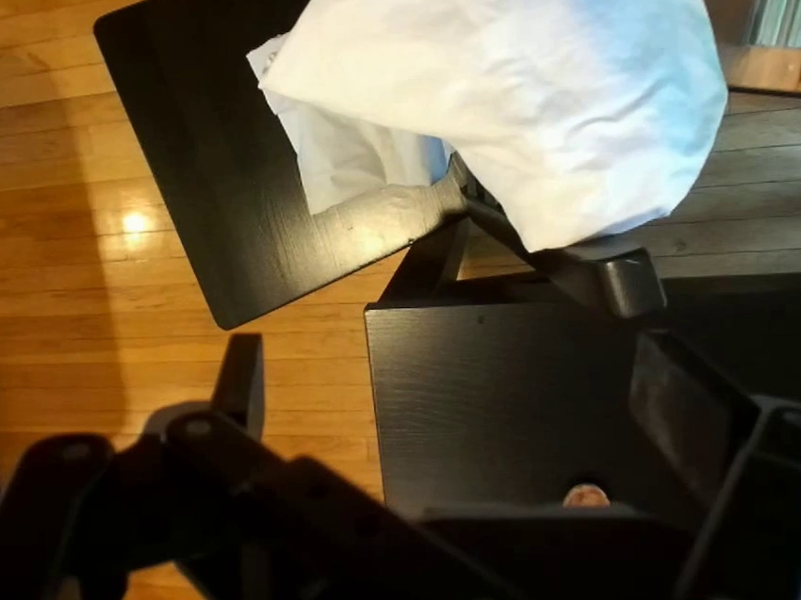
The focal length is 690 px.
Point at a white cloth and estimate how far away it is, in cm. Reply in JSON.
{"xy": [515, 69], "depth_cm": 37.8}
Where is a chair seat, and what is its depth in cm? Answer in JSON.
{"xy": [270, 249], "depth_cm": 102.6}
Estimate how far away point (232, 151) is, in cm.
100.2
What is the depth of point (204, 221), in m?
1.041
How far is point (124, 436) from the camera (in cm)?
178.5
